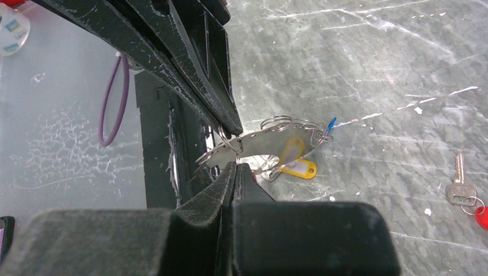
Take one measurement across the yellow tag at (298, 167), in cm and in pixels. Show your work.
Actual size: about 3.5 cm
Opposite edges: (288, 164), (316, 172)
Size in pixels = sqrt((316 - 288)^2 + (172 - 164)^2) = 29 px
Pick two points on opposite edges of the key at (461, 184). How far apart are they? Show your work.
Actual size: about 5.2 cm
Opposite edges: (461, 154), (461, 204)
Size in pixels = 204 - 154 = 50 px
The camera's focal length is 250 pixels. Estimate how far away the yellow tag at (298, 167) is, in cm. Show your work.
Distance from the camera = focal length * actual size / size in pixels = 250 * 3.5 / 29 = 30.2 cm
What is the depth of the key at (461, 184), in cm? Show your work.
Distance from the camera = focal length * actual size / size in pixels = 250 * 5.2 / 50 = 26.0 cm
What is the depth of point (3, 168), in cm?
48.7
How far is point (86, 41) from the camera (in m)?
0.506
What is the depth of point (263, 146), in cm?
19.6
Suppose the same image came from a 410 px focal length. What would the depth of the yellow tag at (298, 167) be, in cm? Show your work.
Distance from the camera = focal length * actual size / size in pixels = 410 * 3.5 / 29 = 49.5 cm
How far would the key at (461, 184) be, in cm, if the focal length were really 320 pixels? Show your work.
Distance from the camera = focal length * actual size / size in pixels = 320 * 5.2 / 50 = 33.3 cm
